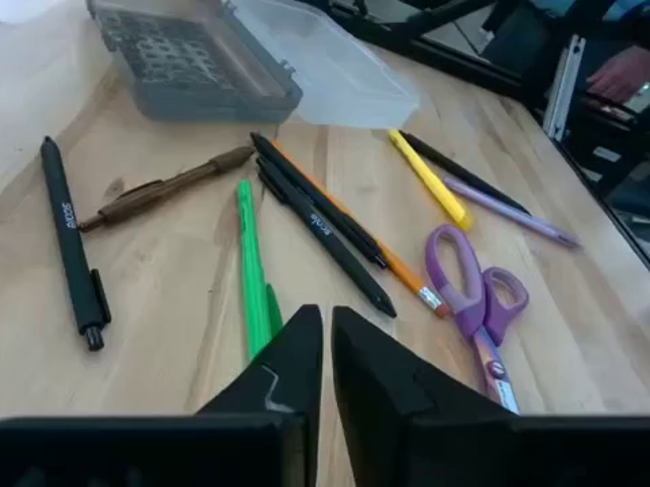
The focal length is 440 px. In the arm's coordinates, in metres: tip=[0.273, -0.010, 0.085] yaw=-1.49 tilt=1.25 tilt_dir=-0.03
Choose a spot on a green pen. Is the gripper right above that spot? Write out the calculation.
Green pen: at (263, 313)
Spot straight below the gripper: (237, 473)
Offset right in the picture ≈ 0.004 m
Offset up in the picture ≈ 0.073 m
Picture right, in the arm's axes = (cos(yaw), sin(yaw)) = (cos(-1.49), sin(-1.49)) = (0.081, -0.997)
Picture up, in the arm's axes = (-sin(yaw), cos(yaw)) = (0.997, 0.081)
Move = offset right · picture right + offset up · picture up = 0.004 · (0.081, -0.997) + 0.073 · (0.997, 0.081) = (0.073, 0.002) m
Target = tip + move = (0.273, -0.010) + (0.073, 0.002) = (0.346, -0.008) m
Length of the move = √(0.073² + 0.002²) = 0.073 m
Lined up (within 0.02 m)? 0.073 ≥ 0.02, so no
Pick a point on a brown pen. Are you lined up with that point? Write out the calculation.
Brown pen: at (134, 202)
Spot straight below the gripper: (237, 473)
Offset right in the picture ≈ -0.074 m
Offset up in the picture ≈ 0.129 m
Picture right, in the arm's axes = (cos(yaw), sin(yaw)) = (cos(-1.49), sin(-1.49)) = (0.081, -0.997)
Picture up, in the arm's axes = (-sin(yaw), cos(yaw)) = (0.997, 0.081)
Move = offset right · picture right + offset up · picture up = -0.074 · (0.081, -0.997) + 0.129 · (0.997, 0.081) = (0.123, 0.084) m
Target = tip + move = (0.273, -0.010) + (0.123, 0.084) = (0.396, 0.074) m
Length of the move = √(0.123² + 0.084²) = 0.149 m
Lined up (within 0.02 m)? 0.149 ≥ 0.02, so no
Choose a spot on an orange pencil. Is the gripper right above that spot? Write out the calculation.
Orange pencil: at (408, 276)
Spot straight below the gripper: (237, 473)
Offset right in the picture ≈ 0.095 m
Offset up in the picture ≈ 0.127 m
Picture right, in the arm's axes = (cos(yaw), sin(yaw)) = (cos(-1.49), sin(-1.49)) = (0.081, -0.997)
Picture up, in the arm's axes = (-sin(yaw), cos(yaw)) = (0.997, 0.081)
Move = offset right · picture right + offset up · picture up = 0.095 · (0.081, -0.997) + 0.127 · (0.997, 0.081) = (0.134, -0.084) m
Target = tip + move = (0.273, -0.010) + (0.134, -0.084) = (0.407, -0.094) m
Length of the move = √(0.134² + (-0.084)²) = 0.158 m
Lined up (within 0.02 m)? 0.158 ≥ 0.02, so no
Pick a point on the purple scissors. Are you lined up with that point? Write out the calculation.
Purple scissors: at (482, 315)
Spot straight below the gripper: (237, 473)
Offset right in the picture ≈ 0.139 m
Offset up in the picture ≈ 0.105 m
Picture right, in the arm's axes = (cos(yaw), sin(yaw)) = (cos(-1.49), sin(-1.49)) = (0.081, -0.997)
Picture up, in the arm's axes = (-sin(yaw), cos(yaw)) = (0.997, 0.081)
Move = offset right · picture right + offset up · picture up = 0.139 · (0.081, -0.997) + 0.105 · (0.997, 0.081) = (0.116, -0.130) m
Target = tip + move = (0.273, -0.010) + (0.116, -0.130) = (0.389, -0.140) m
Length of the move = √(0.116² + (-0.130)²) = 0.174 m
Lined up (within 0.02 m)? 0.174 ≥ 0.02, so no
